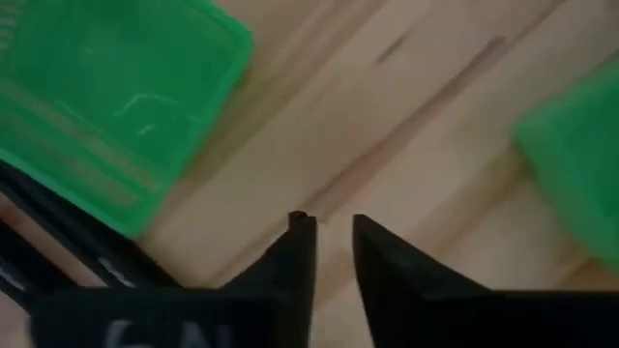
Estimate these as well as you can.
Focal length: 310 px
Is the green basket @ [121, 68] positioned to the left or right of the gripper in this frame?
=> Left.
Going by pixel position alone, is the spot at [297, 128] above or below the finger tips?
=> Above.
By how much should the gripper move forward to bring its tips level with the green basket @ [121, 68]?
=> Approximately 9.9 centimetres.
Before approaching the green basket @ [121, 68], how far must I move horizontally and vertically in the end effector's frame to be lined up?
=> 12.4 centimetres left, then 5.3 centimetres up.
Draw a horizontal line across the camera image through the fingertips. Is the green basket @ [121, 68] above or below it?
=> Above.
